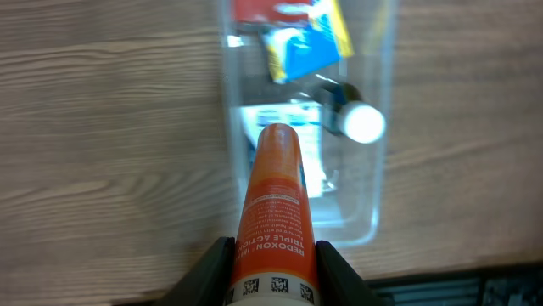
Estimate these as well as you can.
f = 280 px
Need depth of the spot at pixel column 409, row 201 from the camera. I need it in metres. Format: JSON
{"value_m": 0.378}
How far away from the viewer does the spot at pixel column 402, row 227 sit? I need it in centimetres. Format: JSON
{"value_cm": 39.1}
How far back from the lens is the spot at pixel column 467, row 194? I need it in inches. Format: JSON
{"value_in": 14.9}
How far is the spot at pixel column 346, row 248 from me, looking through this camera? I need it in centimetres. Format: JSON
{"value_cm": 40.0}
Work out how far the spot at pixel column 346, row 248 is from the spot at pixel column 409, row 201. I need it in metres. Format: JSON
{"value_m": 0.111}
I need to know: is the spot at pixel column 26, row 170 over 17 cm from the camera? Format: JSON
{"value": true}
